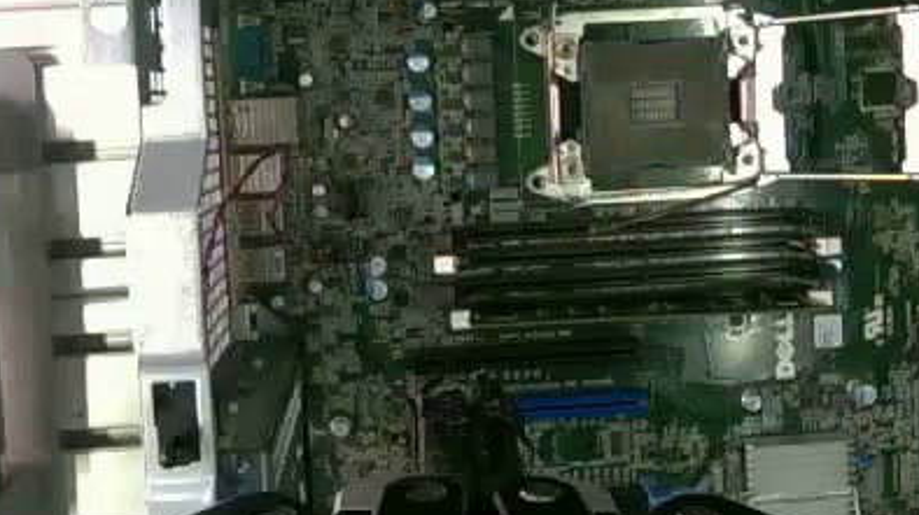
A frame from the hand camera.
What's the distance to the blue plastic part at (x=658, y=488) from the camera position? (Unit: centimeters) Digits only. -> 37
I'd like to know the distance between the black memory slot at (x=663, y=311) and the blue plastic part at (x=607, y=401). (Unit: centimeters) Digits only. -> 4
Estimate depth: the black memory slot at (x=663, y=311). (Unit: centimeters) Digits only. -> 36
